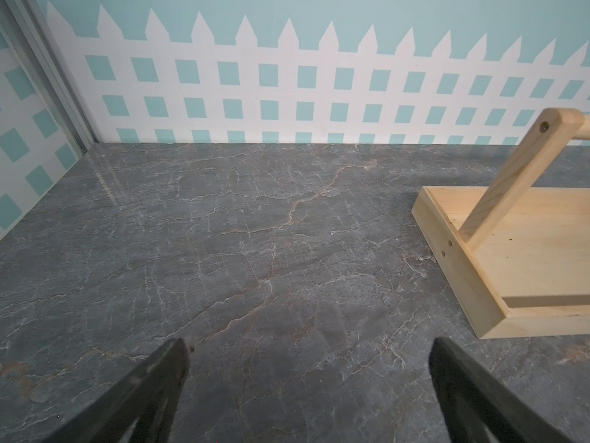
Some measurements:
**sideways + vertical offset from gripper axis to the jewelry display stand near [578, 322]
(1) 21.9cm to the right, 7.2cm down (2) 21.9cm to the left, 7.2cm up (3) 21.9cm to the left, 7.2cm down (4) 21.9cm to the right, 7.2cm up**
1

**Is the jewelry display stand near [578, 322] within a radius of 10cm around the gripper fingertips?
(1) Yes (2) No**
2

